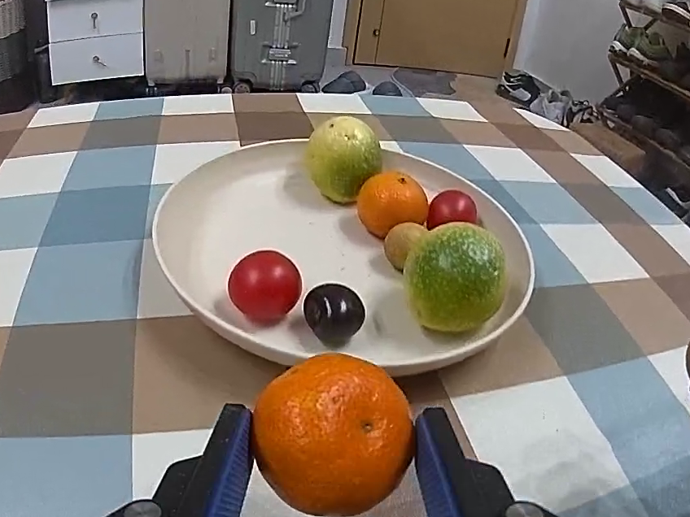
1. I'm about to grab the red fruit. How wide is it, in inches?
1.2 inches
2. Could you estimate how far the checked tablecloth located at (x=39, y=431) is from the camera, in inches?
6.6 inches from the camera.
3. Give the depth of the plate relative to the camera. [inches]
Estimated at 10.3 inches.
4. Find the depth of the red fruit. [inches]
About 8.3 inches from the camera.
